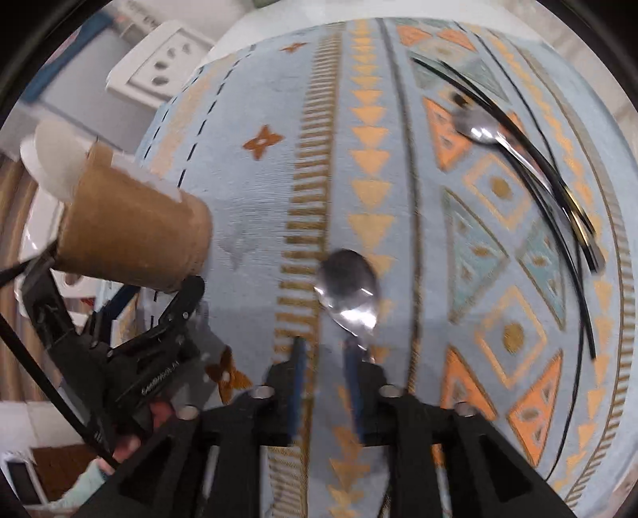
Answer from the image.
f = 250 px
Q: Using depth, how far is the spoon at (350, 287) from the spot at (505, 305) in mm? Roughly is fine. Answer in a sentence.
A: distance from the spoon at (350, 287) to the spot at (505, 305) is roughly 101 millimetres
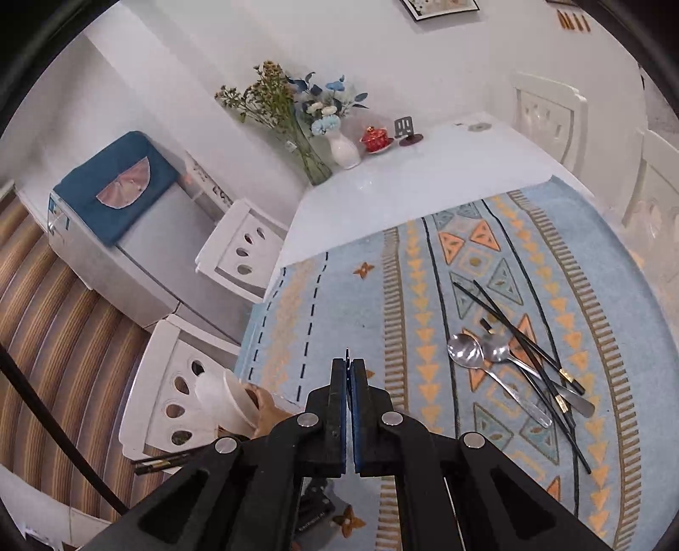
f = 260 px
Q: Using depth, how far is the spot at (123, 343) from the spot at (414, 223) in mm? Roughly is fine. Answer in a sentence.
A: distance from the spot at (123, 343) to the spot at (414, 223) is roughly 1637 millimetres
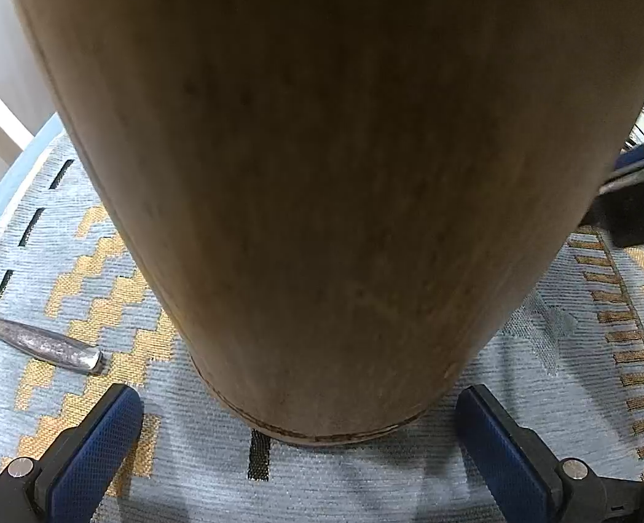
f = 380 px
Q: Using depth, how far is the spot at (152, 420) from the tablecloth at (329, 513) in mm? Roughly is fine. Answer in a sentence.
A: distance from the spot at (152, 420) to the tablecloth at (329, 513) is roughly 61 millimetres
